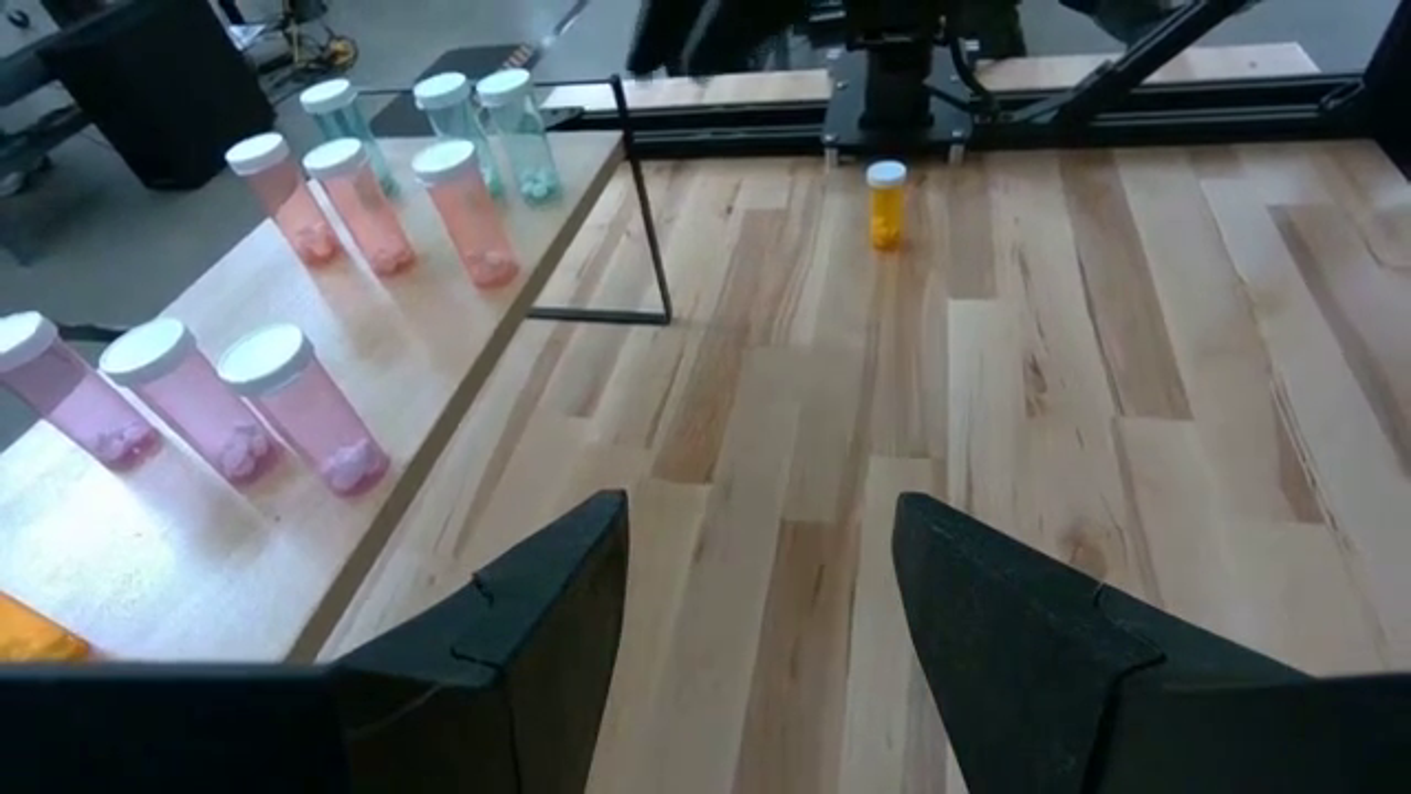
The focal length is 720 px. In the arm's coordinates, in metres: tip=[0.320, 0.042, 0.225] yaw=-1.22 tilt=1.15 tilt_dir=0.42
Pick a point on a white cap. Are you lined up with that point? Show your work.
White cap: at (272, 353)
Spot straight below the gripper: below the picture
Error right in the picture ≈ -0.149 m
Error up in the picture ≈ 0.097 m
Picture right, in the arm's axes = (cos(yaw), sin(yaw)) = (cos(-1.22), sin(-1.22)) = (0.344, -0.939)
Picture up, in the arm's axes = (-sin(yaw), cos(yaw)) = (0.939, 0.344)
Move = error right × picture right + error up × picture up = -0.149 × (0.344, -0.939) + 0.097 × (0.939, 0.344) = (0.040, 0.173) m
Target = tip + move = (0.320, 0.042) + (0.040, 0.173) = (0.360, 0.215) m
Distance to move = √(0.040² + 0.173²) = 0.178 m
Lined up (within 0.02 m)? 0.178 ≥ 0.02, so no
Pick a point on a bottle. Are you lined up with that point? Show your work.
Bottle: at (155, 362)
Spot straight below the gripper: below the picture
Error right in the picture ≈ -0.193 m
Error up in the picture ≈ 0.102 m
Picture right, in the arm's axes = (cos(yaw), sin(yaw)) = (cos(-1.22), sin(-1.22)) = (0.344, -0.939)
Picture up, in the arm's axes = (-sin(yaw), cos(yaw)) = (0.939, 0.344)
Move = error right × picture right + error up × picture up = -0.193 × (0.344, -0.939) + 0.102 × (0.939, 0.344) = (0.029, 0.216) m
Target = tip + move = (0.320, 0.042) + (0.029, 0.216) = (0.349, 0.258) m
Distance to move = √(0.029² + 0.216²) = 0.218 m
Lined up (within 0.02 m)? 0.218 ≥ 0.02, so no
